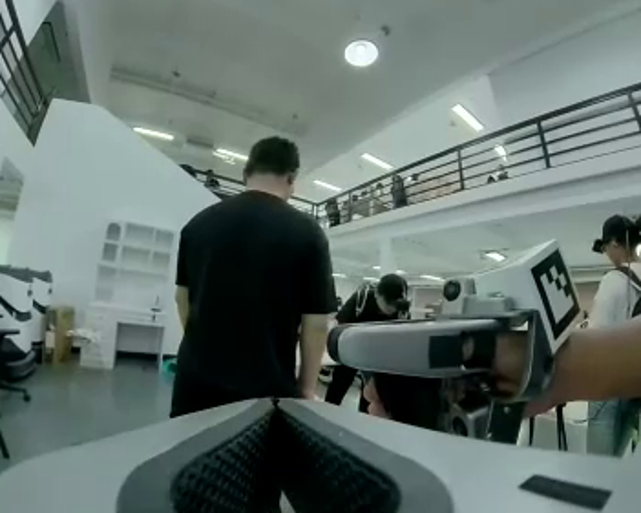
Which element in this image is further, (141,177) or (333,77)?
(333,77)

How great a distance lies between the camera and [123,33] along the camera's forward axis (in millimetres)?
4274

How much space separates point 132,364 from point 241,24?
668.1cm

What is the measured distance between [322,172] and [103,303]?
348.66 inches

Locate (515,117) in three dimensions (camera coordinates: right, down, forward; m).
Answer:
(3.428, -2.364, 4.153)

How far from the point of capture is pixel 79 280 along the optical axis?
3.012 meters

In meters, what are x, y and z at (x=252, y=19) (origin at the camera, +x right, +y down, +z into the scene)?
(-1.175, -4.838, 4.522)

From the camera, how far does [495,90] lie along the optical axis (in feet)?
14.239

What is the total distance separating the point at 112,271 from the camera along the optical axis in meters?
3.314

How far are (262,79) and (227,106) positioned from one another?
59.14 inches

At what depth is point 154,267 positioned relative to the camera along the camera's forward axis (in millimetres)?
3668

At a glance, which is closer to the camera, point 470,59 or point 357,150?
point 470,59

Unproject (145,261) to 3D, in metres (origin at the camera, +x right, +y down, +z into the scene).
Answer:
(-2.586, 0.070, 3.596)

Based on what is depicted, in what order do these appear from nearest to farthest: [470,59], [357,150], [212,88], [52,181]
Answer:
1. [52,181]
2. [470,59]
3. [212,88]
4. [357,150]

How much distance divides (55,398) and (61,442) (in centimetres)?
80.3

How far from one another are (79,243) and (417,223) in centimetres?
554.9

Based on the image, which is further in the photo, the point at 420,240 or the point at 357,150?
the point at 357,150

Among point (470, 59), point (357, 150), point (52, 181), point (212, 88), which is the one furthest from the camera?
point (357, 150)

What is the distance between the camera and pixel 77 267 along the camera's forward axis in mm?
3017

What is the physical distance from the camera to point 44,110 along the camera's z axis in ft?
9.336

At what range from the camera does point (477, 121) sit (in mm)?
6777

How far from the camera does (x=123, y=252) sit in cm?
341.9

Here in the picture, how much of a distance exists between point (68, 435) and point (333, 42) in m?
7.318
